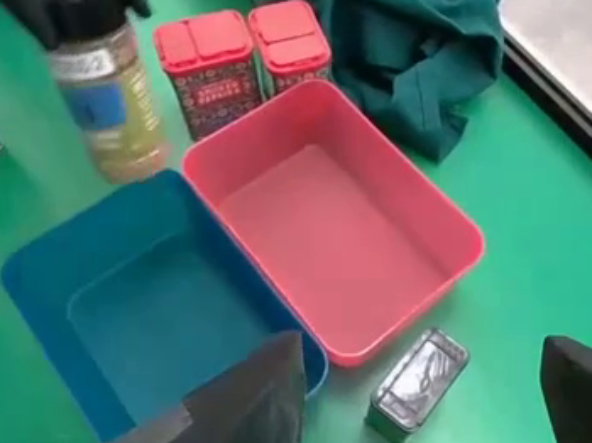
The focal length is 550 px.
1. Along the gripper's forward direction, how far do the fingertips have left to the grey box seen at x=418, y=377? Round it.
0.16 metres
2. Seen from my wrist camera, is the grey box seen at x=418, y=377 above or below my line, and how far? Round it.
down 0.11 metres
